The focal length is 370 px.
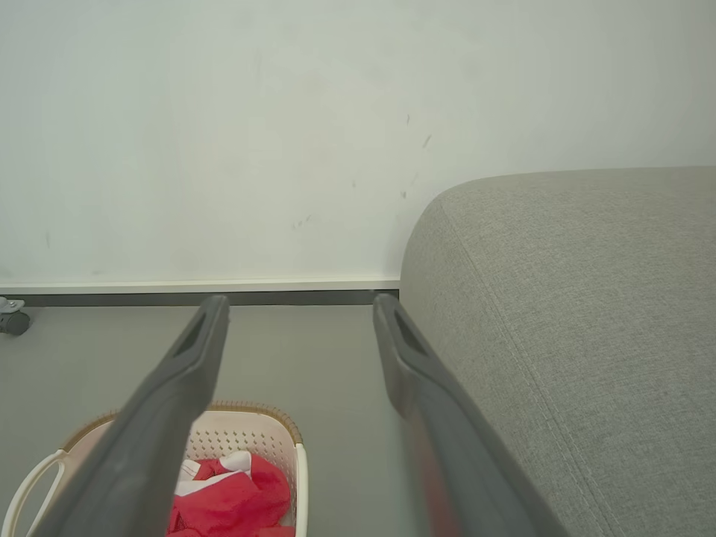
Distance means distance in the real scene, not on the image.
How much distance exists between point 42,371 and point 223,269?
43.3cm

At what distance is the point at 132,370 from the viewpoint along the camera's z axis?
0.660 meters

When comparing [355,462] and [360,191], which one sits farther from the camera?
[360,191]

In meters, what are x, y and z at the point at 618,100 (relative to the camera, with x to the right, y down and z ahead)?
(0.408, -0.263, 0.614)

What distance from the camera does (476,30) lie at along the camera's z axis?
56.0cm

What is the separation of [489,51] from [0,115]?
0.848 m

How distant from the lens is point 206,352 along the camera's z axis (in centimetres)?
8.5

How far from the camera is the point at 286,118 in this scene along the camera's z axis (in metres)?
0.614

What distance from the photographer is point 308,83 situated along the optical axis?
0.588 m

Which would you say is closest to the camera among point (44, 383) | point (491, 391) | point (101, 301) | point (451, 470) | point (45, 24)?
point (451, 470)

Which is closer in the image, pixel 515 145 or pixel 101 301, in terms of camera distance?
pixel 515 145

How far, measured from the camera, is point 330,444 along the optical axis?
1.803 ft

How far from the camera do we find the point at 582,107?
2.033ft

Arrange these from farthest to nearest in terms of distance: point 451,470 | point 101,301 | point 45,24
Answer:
point 101,301 > point 45,24 > point 451,470

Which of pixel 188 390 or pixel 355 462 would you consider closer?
pixel 188 390

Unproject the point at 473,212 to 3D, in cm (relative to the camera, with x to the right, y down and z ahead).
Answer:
(13.5, -6.5, 44.6)

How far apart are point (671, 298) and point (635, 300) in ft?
0.077

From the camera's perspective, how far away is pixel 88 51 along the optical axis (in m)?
0.542

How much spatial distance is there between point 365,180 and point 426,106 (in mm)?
153

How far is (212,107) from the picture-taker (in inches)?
23.58

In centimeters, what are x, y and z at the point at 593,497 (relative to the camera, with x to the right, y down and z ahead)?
(13.0, 12.6, 19.7)

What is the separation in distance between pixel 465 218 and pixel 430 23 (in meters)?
0.318

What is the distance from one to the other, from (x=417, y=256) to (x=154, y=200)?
526 millimetres
